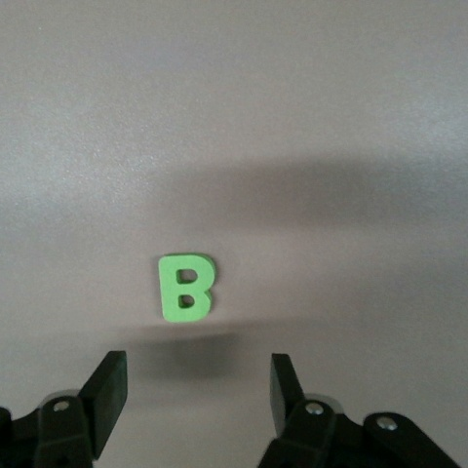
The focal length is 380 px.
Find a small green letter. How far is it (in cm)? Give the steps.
Location: (186, 297)
Endpoints: (187, 253), (187, 321)
Size in the image = 321 - 253 = 68 px
True size ≈ 3.2 cm
Distance from the camera = focal length * true size / size in the image = 380 * 3.2 / 68 = 17.9 cm
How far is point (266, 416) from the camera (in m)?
0.189
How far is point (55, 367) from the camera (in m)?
0.187
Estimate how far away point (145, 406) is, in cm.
18.9
